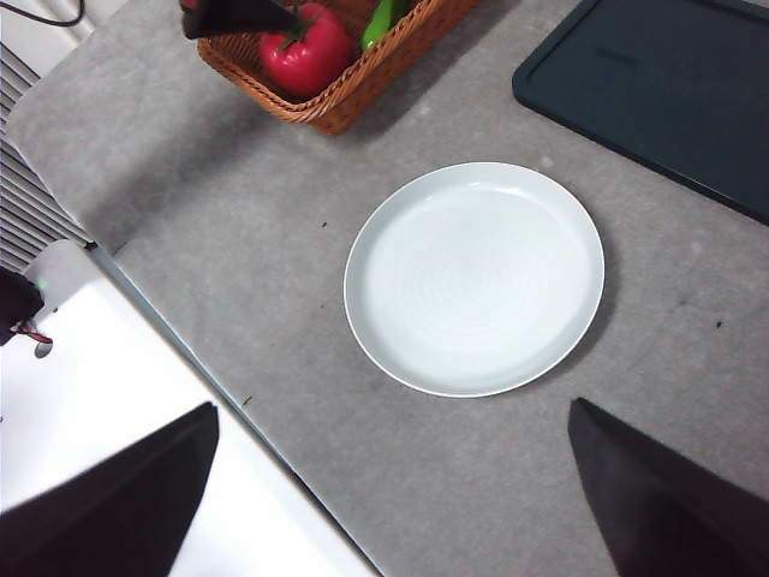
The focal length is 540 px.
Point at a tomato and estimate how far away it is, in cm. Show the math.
Pixel: (306, 54)
Opposite edges: (269, 79), (342, 24)
Span in the image = sqrt((342 - 269)^2 + (79 - 24)^2) = 91 px
Actual span ≈ 8.3 cm
Distance = focal length * actual span / span in the image = 540 * 8.3 / 91 = 49.3 cm
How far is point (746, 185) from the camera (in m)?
0.365
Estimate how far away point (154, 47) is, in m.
0.651
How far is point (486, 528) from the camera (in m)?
0.331
